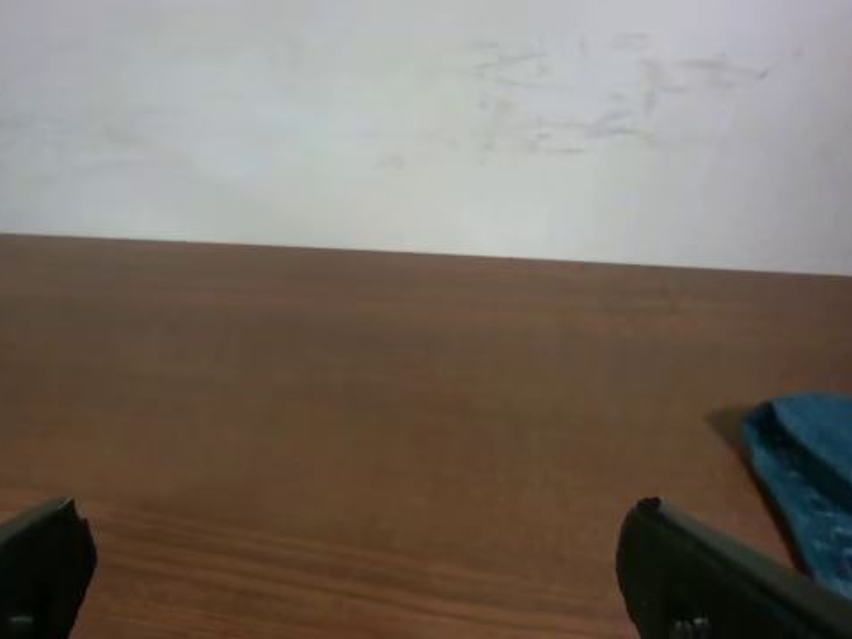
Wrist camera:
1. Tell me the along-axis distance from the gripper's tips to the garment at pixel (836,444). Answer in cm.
Only counting the approach direction, the garment is forward of the fingertip plane by 18.6 centimeters.
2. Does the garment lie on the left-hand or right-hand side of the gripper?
To bring the tool in line with the garment, nudge it right.
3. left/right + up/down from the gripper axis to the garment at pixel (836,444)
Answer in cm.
In gripper coordinates, pointing the fingers straight at the garment at pixel (836,444) calls for a shift of 26.5 centimeters right and 12.2 centimeters down.
